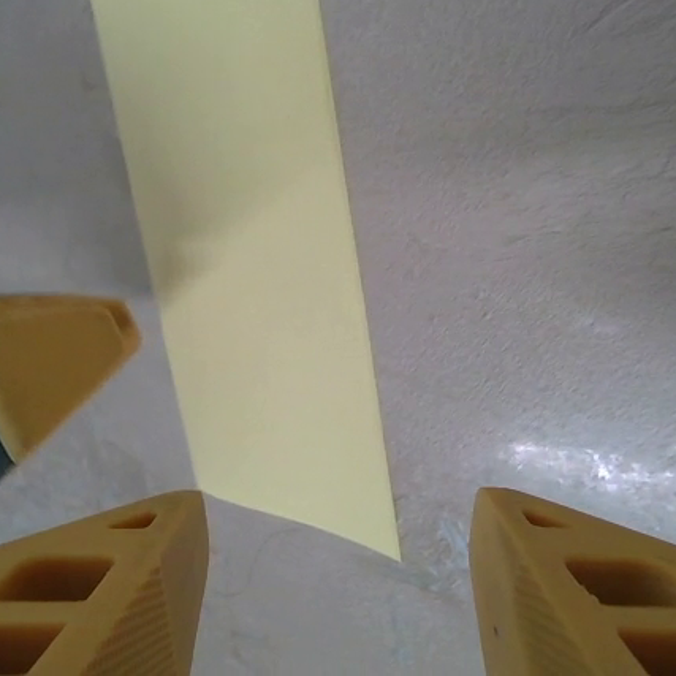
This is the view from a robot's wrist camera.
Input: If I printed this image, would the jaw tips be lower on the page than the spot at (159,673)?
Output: no
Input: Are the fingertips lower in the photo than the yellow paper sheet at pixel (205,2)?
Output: yes
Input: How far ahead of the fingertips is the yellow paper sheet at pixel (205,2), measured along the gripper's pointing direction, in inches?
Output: 4.9
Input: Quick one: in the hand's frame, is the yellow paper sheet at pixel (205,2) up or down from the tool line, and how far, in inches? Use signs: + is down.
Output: -2.6
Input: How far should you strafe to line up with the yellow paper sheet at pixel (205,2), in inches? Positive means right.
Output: -1.5
